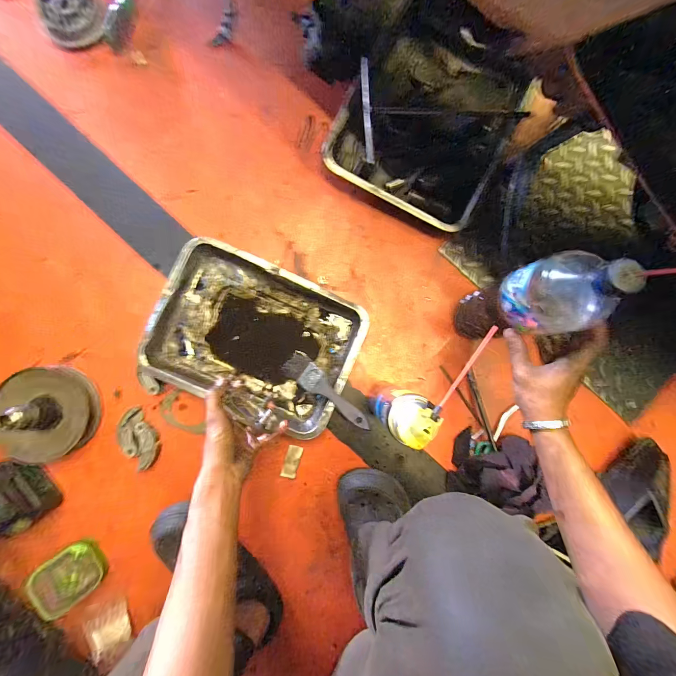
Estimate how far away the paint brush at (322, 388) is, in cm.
52.4
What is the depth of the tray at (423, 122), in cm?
56.1
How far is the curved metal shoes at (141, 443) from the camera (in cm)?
54.4
